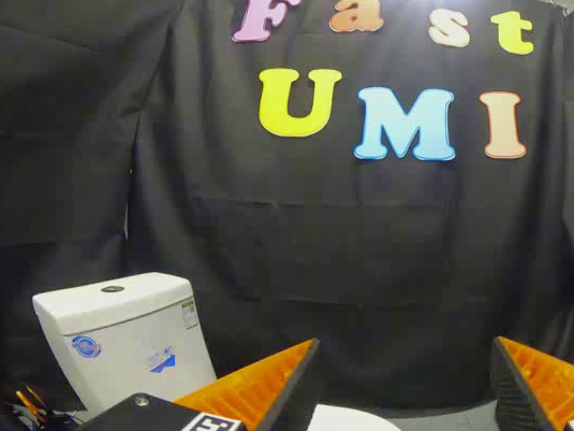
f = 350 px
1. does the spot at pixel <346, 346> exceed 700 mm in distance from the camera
Yes
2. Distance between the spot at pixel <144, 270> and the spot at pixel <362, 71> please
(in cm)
Best guess: 123.9 cm.
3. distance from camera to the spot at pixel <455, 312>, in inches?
Roughly 42.3 in.
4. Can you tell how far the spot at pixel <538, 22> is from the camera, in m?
Looks like 1.098 m.
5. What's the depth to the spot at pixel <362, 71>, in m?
About 1.264 m.
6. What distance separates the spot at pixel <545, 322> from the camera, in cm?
That's 95.5 cm.
